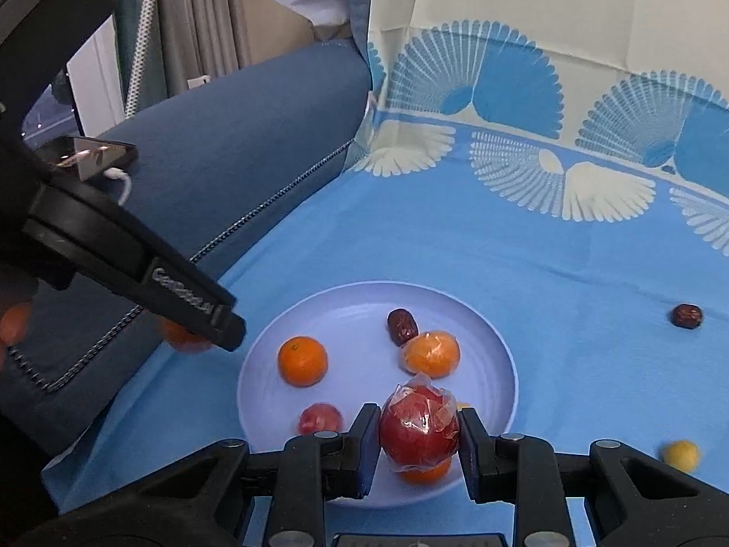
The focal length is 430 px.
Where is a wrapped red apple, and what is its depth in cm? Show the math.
Pixel: (418, 431)
Edges: (413, 382), (423, 469)
Apparent size = sqrt((423 - 413)^2 + (469 - 382)^2) = 88 px
Physical size: about 2.8 cm
Distance = focal length * physical size / apparent size = 430 * 2.8 / 88 = 13.7 cm
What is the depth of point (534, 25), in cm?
49.0
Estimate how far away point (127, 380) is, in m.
0.295
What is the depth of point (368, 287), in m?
0.365
